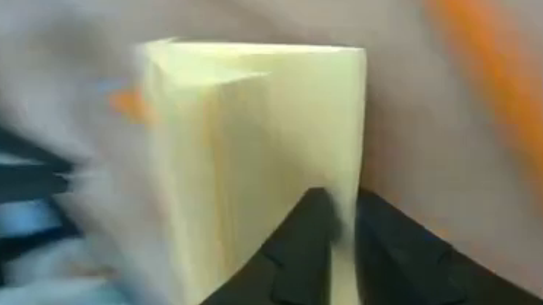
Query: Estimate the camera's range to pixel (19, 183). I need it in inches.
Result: The camera is 5.8 in from pixel (19, 183).
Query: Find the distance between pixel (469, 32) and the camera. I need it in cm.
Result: The depth is 8.3 cm.
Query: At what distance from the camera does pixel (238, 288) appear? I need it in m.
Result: Roughly 0.063 m.
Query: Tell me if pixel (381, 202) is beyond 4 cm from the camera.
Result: yes
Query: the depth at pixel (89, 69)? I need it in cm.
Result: Around 21.4 cm.
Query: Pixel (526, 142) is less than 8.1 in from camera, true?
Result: yes
